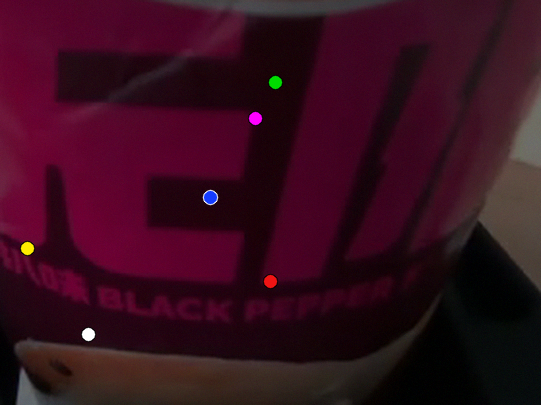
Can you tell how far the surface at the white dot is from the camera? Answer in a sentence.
The range from the camera to the surface at the white dot is 2.7 inches.
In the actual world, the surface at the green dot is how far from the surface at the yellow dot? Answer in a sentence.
The segment joining the surface at the green dot and the surface at the yellow dot has a length of 1.2 inches.
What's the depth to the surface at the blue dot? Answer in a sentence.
Seen from the camera, the surface at the blue dot lies at a depth of 2.1 inches.
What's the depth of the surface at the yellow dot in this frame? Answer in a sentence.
The camera depth at the surface at the yellow dot is 2.4 inches.
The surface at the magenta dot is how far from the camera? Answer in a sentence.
The camera depth at the surface at the magenta dot is 1.9 inches.
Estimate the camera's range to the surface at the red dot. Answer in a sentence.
From the lens, the surface at the red dot is about 2.5 inches away.
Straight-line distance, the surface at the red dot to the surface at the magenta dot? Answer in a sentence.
Measured point to point, the surface at the red dot and the surface at the magenta dot are 0.8 inches apart.
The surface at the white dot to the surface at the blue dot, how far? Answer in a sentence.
The Euclidean distance from the surface at the white dot to the surface at the blue dot measures 1.0 inches.
